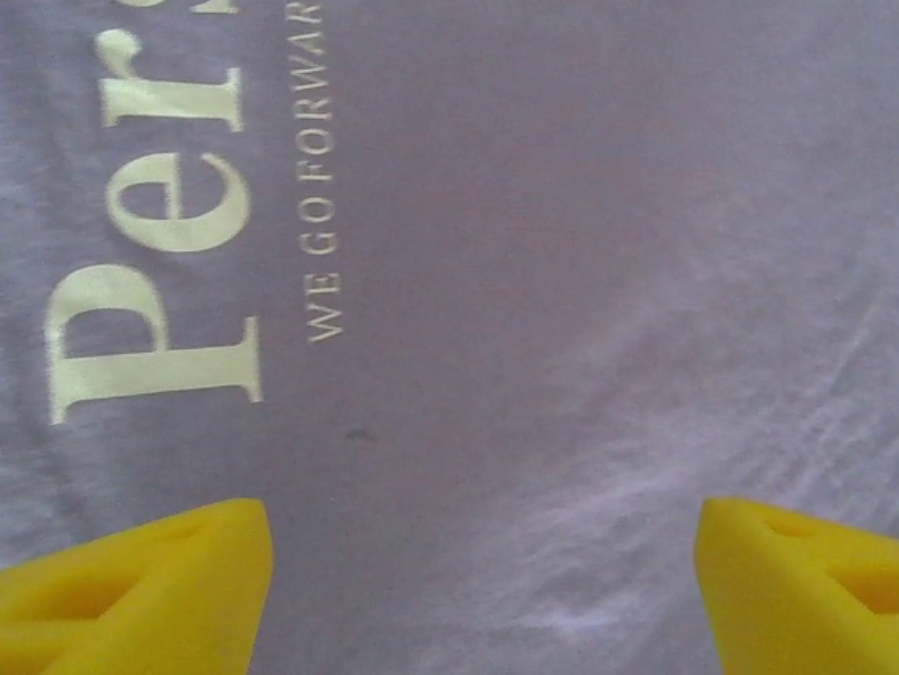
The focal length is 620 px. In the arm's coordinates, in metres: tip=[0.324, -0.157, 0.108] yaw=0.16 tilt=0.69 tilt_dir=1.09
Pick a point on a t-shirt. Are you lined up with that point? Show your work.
T-shirt: at (481, 244)
Where the gripper would land, going straight down: (341, 451)
Error right in the picture ≈ 0.042 m
Error up in the picture ≈ 0.060 m
Picture right, in the arm's axes = (cos(yaw), sin(yaw)) = (cos(0.16), sin(0.16)) = (0.987, 0.159)
Picture up, in the arm's axes = (-sin(yaw), cos(yaw)) = (-0.159, 0.987)
Move = error right · picture right + error up · picture up = 0.042 · (0.987, 0.159) + 0.060 · (-0.159, 0.987) = (0.032, 0.066) m
New position = tip + move = (0.324, -0.157) + (0.032, 0.066) = (0.356, -0.091) m
Length of the move = √(0.032² + 0.066²) = 0.073 m
Lined up (within 0.02 m)? 0.073 ≥ 0.02, so no
